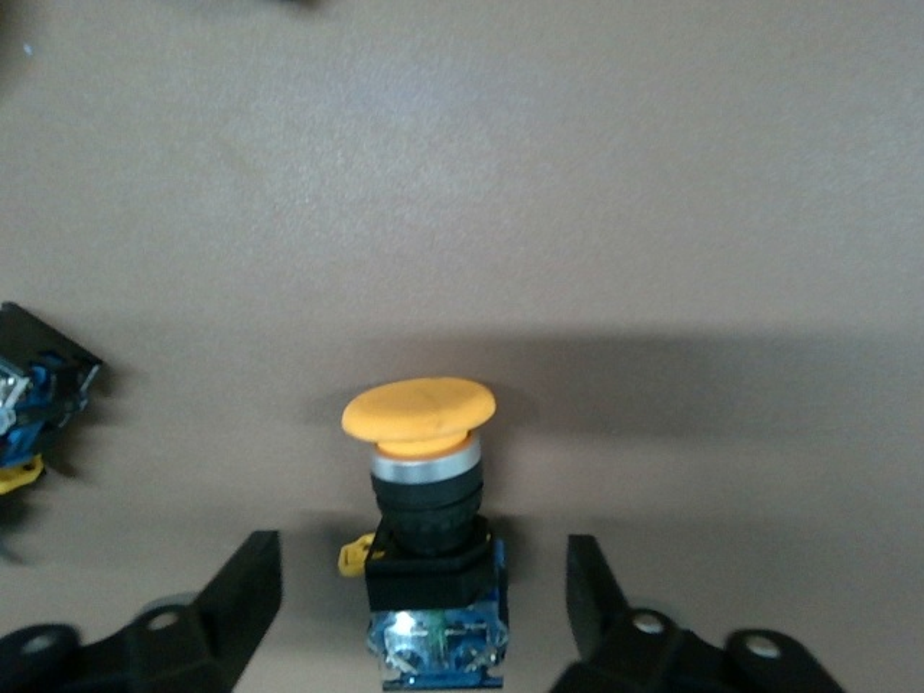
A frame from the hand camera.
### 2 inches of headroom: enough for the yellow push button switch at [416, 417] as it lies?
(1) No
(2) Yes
2

